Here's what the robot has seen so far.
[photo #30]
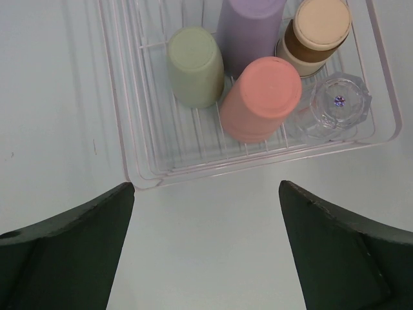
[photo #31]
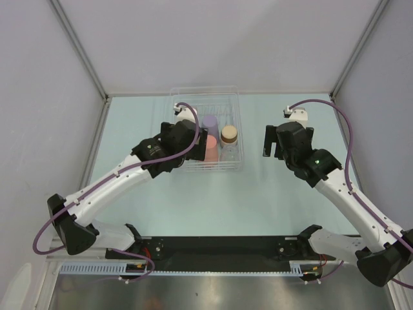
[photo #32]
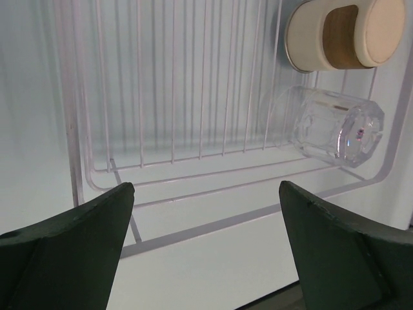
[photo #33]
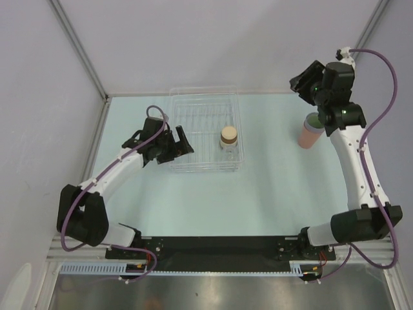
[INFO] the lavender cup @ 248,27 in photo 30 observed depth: 25.5 cm
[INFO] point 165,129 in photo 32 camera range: 25.5 cm
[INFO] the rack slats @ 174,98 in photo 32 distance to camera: 23.0 cm
